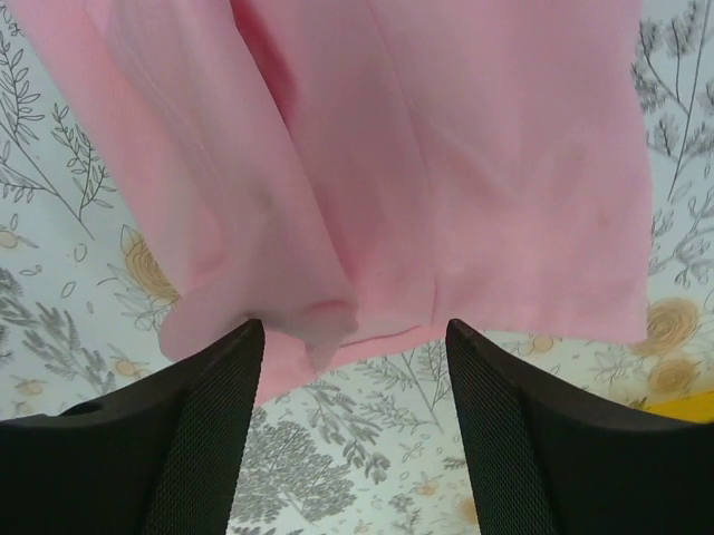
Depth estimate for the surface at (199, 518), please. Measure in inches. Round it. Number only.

4

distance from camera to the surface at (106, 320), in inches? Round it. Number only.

9

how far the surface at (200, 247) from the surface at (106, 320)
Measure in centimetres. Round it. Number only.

8

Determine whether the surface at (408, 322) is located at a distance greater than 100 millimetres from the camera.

yes

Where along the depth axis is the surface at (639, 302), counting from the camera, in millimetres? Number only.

216

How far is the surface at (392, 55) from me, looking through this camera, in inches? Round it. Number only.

6

